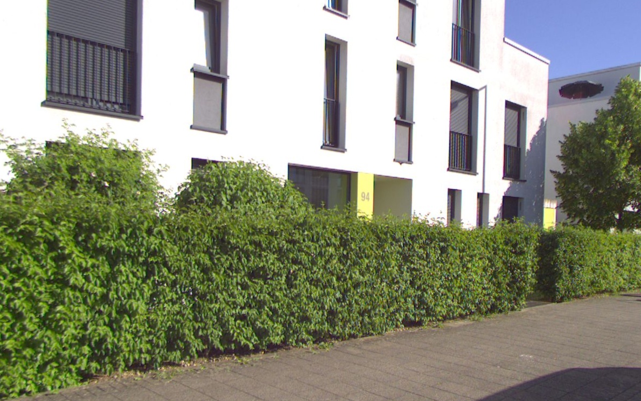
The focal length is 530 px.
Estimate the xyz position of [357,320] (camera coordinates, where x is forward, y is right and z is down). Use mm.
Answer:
(6823, 477, 1487)

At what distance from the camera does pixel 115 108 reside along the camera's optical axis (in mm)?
8533

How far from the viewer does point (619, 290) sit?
13568 mm

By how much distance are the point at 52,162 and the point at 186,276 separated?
1823 mm

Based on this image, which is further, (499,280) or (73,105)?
(499,280)

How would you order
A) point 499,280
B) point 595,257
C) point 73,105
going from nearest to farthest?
point 73,105
point 499,280
point 595,257

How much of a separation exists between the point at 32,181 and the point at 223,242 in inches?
77.7

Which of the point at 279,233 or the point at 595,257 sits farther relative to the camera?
the point at 595,257

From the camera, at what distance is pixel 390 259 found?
7077 millimetres

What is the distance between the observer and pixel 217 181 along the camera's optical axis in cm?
671

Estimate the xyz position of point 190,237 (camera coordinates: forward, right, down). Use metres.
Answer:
(5.12, -1.26, 0.35)

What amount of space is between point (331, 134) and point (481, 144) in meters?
5.61

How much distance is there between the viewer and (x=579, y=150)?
17697mm

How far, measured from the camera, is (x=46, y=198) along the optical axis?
170 inches

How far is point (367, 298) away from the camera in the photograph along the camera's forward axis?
682 centimetres

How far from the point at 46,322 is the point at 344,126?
8571mm

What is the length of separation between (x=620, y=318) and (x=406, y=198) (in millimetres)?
5840

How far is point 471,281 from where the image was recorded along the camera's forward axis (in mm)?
8476

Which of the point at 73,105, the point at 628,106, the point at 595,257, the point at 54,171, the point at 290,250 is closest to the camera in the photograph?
the point at 54,171

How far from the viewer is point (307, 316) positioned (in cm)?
620

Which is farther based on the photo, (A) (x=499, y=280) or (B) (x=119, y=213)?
(A) (x=499, y=280)

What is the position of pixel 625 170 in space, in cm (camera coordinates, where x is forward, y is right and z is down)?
(1638, 905, -84)

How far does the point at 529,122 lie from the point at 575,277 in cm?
769
